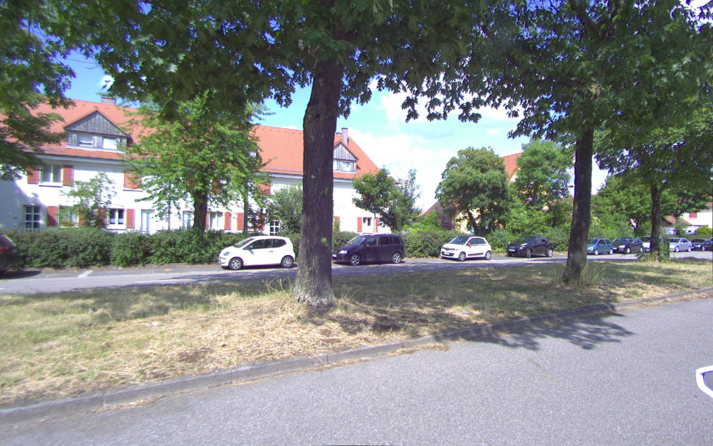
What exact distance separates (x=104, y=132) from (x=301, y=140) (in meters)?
28.4

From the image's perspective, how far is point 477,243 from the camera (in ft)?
80.6

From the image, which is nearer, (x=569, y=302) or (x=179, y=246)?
(x=569, y=302)

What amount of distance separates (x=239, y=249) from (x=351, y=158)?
20.4 m

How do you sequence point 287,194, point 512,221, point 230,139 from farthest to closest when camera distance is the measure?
1. point 512,221
2. point 287,194
3. point 230,139

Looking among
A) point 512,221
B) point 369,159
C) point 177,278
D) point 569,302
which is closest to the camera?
point 569,302

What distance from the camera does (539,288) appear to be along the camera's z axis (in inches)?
324

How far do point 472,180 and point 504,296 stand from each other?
871 inches

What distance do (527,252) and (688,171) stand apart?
34.9ft

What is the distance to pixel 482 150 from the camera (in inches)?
1220

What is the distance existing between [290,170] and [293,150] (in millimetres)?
3154

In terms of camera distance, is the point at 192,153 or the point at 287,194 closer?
the point at 192,153

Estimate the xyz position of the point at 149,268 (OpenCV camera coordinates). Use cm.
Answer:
(-958, 187, 1668)

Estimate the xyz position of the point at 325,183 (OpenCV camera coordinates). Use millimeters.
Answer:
(-488, -596, 5320)

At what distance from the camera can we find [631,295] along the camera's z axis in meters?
8.00

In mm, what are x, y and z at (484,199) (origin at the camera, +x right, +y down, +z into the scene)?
(9800, -1987, 28728)

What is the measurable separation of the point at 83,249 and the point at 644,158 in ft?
82.0

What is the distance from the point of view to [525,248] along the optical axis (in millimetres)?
26785

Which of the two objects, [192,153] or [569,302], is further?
[192,153]

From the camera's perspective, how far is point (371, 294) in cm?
745

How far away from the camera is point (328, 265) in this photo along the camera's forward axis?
5.48 meters

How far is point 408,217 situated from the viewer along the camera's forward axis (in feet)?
83.6

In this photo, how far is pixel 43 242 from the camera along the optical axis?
15.1m
